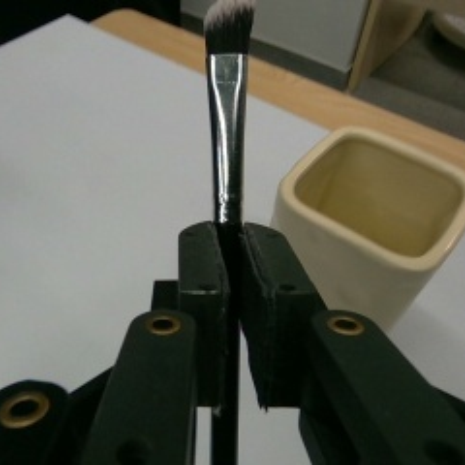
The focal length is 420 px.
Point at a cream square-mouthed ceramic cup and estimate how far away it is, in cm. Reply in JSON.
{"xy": [374, 204], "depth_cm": 25.5}
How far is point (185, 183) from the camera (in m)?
0.361
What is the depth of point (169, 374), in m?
0.058
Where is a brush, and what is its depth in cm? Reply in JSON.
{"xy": [217, 26], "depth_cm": 8.4}
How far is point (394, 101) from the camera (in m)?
1.471
